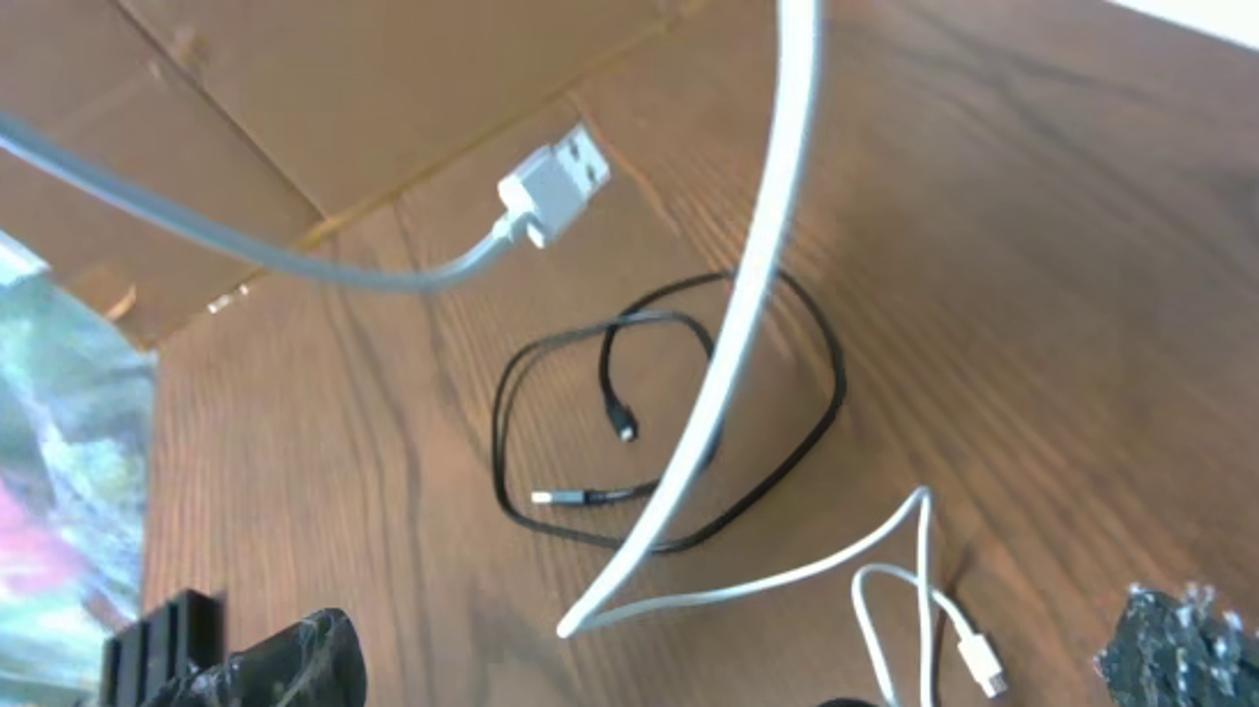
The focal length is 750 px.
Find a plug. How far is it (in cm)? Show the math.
Pixel: (548, 192)
Endpoints: (535, 155), (579, 210)
Span in pixels = √((579 - 535)² + (210 - 155)²) = 70 px
True span ≈ 1.4 cm
Distance from the camera = focal length × true span / span in pixels = 750 × 1.4 / 70 = 15.0 cm
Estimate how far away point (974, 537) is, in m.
0.34
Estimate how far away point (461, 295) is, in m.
0.58
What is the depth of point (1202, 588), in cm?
29.5
